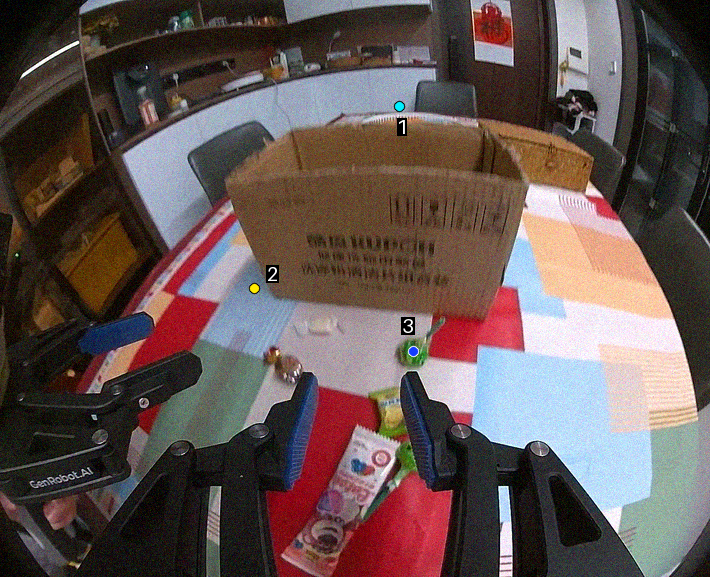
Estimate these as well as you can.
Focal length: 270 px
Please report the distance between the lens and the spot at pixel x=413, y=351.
Roughly 222 millimetres from the viewpoint.
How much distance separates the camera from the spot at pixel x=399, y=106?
The camera is 1553 millimetres from the spot at pixel x=399, y=106.
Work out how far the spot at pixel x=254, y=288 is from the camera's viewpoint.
That's 325 millimetres.
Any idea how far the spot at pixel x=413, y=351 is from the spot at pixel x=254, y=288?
It's about 213 millimetres.
